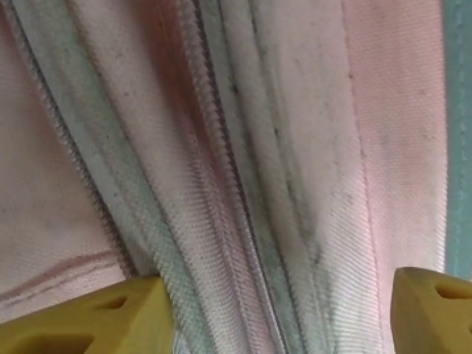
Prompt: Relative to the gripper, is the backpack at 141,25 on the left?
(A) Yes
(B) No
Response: (A) Yes

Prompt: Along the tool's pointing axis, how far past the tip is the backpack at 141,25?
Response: 0.3 in

